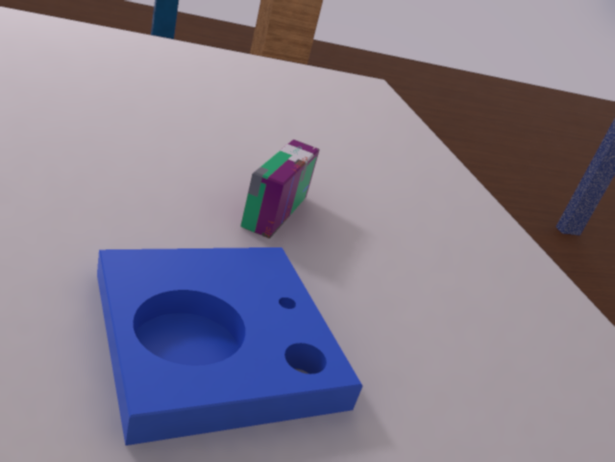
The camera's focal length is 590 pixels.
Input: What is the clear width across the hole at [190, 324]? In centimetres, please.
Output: 3.6
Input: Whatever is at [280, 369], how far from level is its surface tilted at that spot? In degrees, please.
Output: 0
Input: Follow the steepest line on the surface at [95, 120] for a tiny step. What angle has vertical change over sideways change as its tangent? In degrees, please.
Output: 0
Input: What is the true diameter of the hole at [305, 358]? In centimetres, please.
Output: 1.4
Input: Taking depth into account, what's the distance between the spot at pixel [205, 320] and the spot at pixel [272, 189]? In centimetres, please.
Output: 7.2
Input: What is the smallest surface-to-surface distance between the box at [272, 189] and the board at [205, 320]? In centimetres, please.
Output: 2.2
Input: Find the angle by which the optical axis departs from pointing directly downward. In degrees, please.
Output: 60
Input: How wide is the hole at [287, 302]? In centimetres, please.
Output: 0.7
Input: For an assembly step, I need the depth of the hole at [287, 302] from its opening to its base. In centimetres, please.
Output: 0.3
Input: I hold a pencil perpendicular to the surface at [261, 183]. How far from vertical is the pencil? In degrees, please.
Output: 89
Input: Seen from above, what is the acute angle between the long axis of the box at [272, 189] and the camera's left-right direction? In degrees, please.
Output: 71
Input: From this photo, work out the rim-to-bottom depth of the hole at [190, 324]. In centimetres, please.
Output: 1.1
